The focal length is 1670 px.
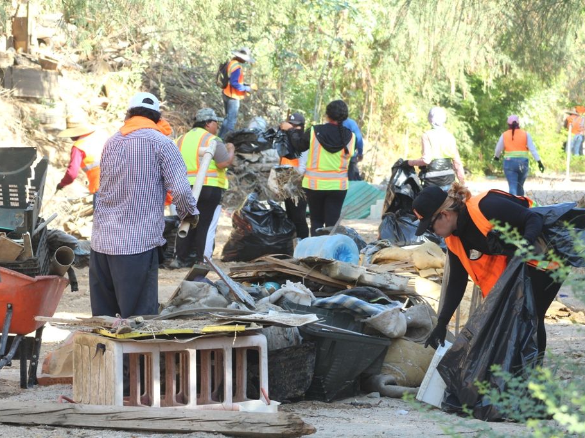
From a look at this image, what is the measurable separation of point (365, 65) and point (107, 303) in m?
31.0

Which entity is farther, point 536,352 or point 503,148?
point 503,148

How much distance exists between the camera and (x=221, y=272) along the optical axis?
10095 millimetres

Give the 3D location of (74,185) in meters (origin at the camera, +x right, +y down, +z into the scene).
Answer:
(-3.17, -0.48, 24.31)

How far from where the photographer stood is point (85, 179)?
25464mm

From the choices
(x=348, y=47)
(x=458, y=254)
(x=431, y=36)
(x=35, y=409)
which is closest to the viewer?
(x=35, y=409)

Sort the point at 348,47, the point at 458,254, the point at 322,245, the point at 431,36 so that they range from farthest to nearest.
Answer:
the point at 348,47 → the point at 431,36 → the point at 322,245 → the point at 458,254

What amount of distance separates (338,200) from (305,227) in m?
2.39

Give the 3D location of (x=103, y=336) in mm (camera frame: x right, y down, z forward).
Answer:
(-936, 584, 8282)

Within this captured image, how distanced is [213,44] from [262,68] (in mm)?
6369

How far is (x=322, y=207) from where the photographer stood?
17.5 meters

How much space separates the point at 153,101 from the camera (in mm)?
9978

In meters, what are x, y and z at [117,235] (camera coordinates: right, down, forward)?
(-1.00, 0.09, 9.61)

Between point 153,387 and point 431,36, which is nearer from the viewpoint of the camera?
point 153,387

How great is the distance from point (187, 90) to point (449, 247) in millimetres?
21975

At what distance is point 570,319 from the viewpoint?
14.7 m

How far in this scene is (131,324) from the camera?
8.42 meters

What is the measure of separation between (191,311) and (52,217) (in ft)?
5.69

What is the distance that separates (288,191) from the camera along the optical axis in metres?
18.9

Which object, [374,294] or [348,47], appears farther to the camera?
[348,47]

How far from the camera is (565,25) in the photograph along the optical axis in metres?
18.6

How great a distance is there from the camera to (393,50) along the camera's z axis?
1566 inches

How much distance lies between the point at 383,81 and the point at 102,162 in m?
32.1
